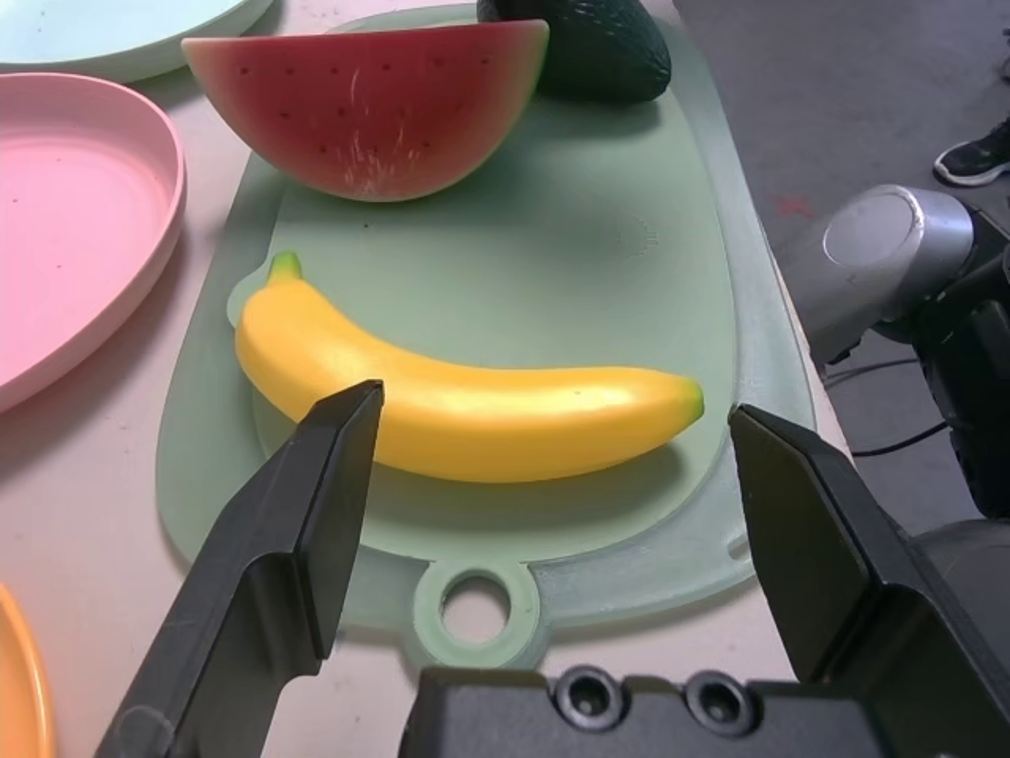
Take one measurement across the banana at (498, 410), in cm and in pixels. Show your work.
True size ≈ 13.3 cm
Opposite edges: (238, 328), (641, 455)
Apparent size = sqrt((641 - 238)^2 + (455 - 328)^2) = 423 px
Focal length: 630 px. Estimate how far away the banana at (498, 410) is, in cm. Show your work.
Distance from the camera = focal length * true size / apparent size = 630 * 13.3 / 423 = 19.8 cm
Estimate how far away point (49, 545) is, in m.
0.20
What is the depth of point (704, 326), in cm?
23.0
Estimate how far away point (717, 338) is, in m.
0.23
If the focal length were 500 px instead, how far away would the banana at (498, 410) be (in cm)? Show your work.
Distance from the camera = focal length * true size / apparent size = 500 * 13.3 / 423 = 15.7 cm
